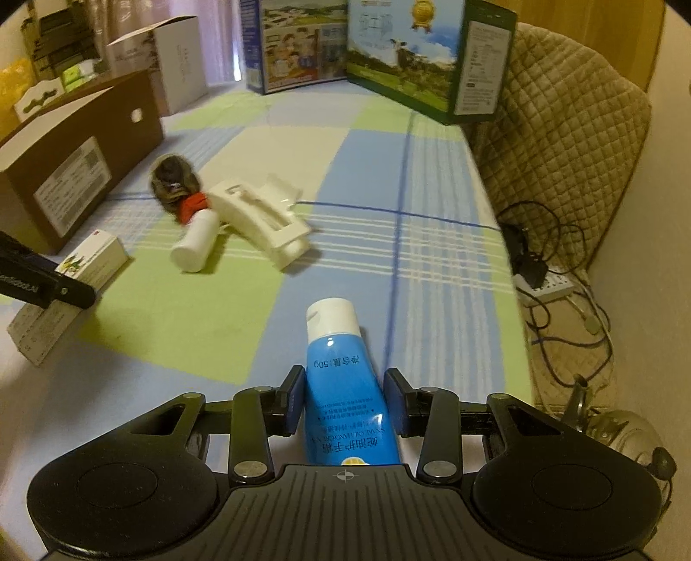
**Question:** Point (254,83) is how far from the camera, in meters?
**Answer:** 0.484 m

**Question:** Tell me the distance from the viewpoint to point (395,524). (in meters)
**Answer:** 0.043 m

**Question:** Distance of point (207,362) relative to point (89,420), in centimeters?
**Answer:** 9.4 cm

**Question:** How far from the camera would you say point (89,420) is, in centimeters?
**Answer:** 14.5 cm

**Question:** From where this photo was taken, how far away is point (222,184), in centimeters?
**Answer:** 23.0 cm

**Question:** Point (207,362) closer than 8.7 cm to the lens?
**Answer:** no

